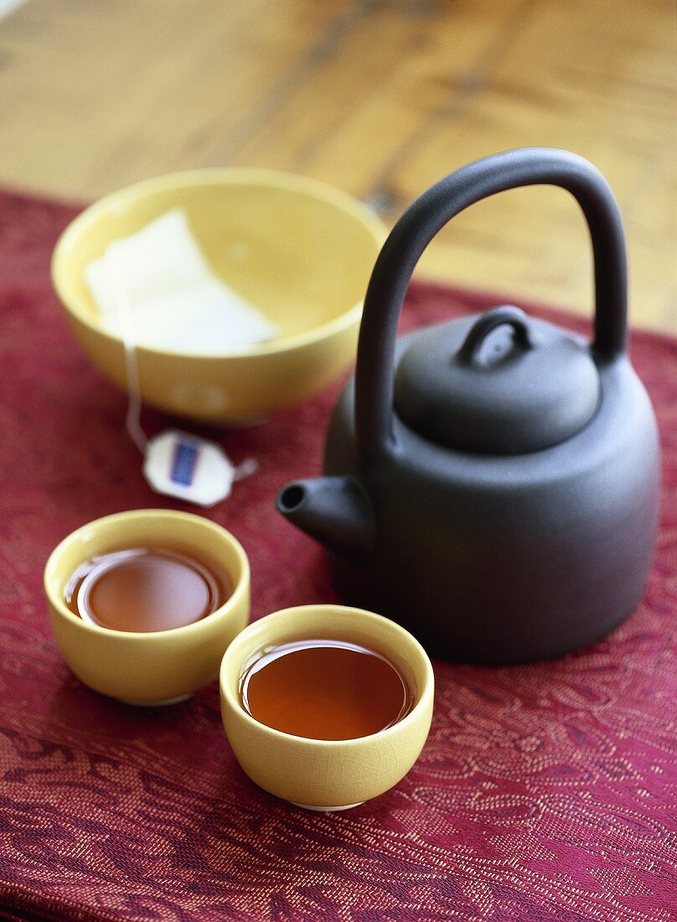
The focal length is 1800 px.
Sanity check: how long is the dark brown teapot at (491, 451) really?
Roughly 16.7 centimetres
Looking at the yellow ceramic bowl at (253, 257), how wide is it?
Roughly 12.8 centimetres
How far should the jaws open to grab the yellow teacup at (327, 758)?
Roughly 6.3 centimetres
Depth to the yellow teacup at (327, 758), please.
Roughly 53.2 centimetres
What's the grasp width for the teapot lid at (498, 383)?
Roughly 6.6 centimetres
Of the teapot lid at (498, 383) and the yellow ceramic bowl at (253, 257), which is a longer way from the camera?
The yellow ceramic bowl
